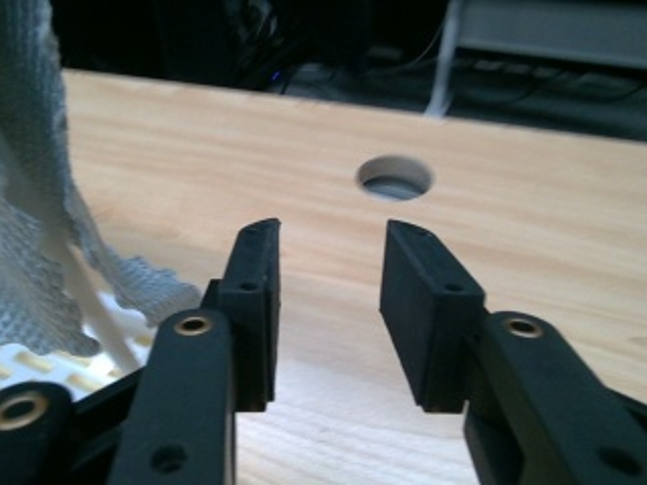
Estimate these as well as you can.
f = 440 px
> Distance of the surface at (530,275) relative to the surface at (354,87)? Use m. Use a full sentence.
Taking depth into account, the surface at (354,87) and the surface at (530,275) are 1.638m apart.
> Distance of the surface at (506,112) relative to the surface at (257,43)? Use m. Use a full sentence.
Taking depth into account, the surface at (257,43) and the surface at (506,112) are 0.929m apart.
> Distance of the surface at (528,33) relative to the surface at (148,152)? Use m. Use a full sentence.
Taking depth into account, the surface at (148,152) and the surface at (528,33) are 1.345m apart.
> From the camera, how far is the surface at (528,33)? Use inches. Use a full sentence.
The camera sees the surface at (528,33) at a depth of 51.9in.
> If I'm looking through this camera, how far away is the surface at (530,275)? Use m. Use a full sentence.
The surface at (530,275) has a depth from the camera of 0.235m.
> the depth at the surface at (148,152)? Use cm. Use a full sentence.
Along the camera's viewing axis, the surface at (148,152) is 33.0cm out.
